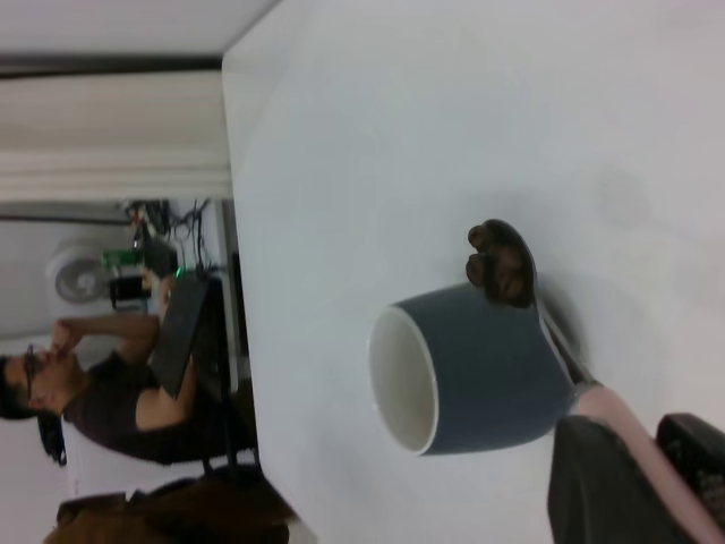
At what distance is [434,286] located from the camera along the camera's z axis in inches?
19.03

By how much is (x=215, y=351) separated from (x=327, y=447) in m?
0.730

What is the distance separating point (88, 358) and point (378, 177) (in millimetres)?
1854

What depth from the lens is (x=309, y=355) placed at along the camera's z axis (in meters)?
0.745

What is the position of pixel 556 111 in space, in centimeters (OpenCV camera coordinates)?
(10.2, -8.5, 35.2)

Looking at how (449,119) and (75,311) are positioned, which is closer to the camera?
(449,119)

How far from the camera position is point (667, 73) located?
0.290 metres

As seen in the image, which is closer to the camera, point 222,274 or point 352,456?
point 352,456

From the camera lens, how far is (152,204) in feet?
6.184

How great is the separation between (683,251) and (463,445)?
136 millimetres

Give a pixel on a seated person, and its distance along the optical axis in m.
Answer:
(102, 387), 2.024 m

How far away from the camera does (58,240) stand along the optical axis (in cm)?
250.0

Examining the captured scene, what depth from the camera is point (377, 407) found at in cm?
38.2

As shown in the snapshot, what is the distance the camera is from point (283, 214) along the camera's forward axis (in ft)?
2.499

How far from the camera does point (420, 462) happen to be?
0.540 meters

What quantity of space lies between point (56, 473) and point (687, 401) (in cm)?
268.1

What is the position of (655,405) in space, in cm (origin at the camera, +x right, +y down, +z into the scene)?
(13.7, 5.8, 31.9)

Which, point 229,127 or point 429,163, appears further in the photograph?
point 229,127
